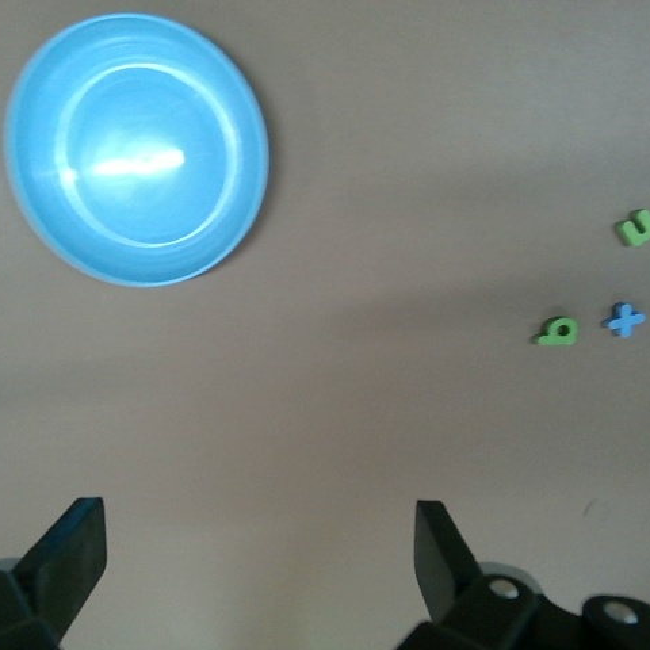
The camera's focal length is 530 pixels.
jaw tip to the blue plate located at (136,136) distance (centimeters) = 35.1
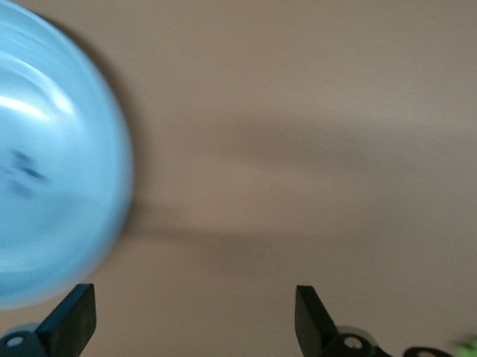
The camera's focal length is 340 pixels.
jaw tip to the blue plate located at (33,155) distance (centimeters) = 15.4
